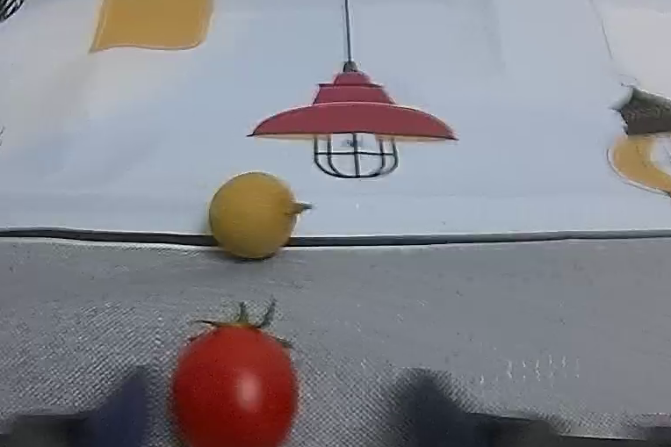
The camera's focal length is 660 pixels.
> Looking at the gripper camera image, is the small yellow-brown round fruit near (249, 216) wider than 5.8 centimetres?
No.
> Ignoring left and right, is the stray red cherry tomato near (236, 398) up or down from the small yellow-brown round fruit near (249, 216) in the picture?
down
